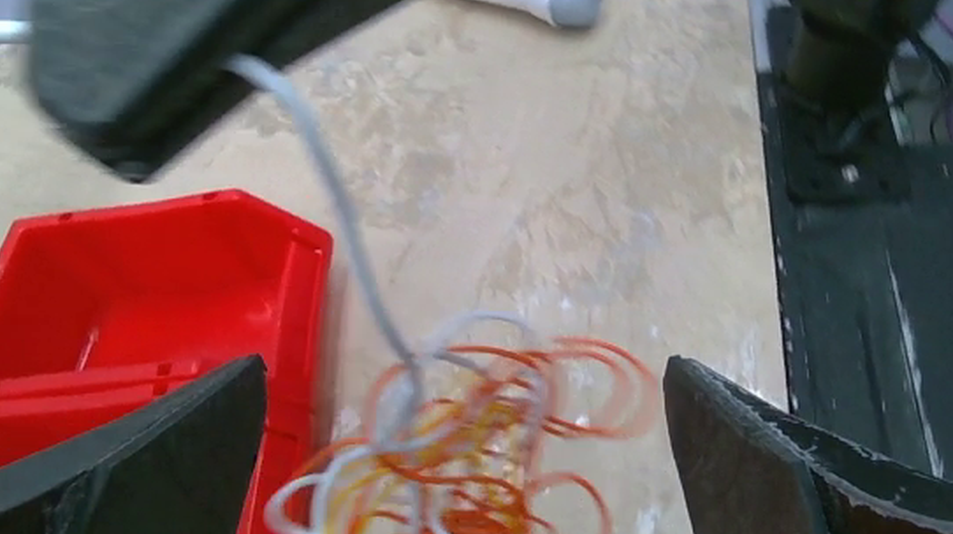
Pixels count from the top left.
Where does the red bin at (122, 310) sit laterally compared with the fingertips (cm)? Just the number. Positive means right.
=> -24.1
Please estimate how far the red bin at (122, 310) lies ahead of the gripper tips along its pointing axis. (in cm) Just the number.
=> 19.8
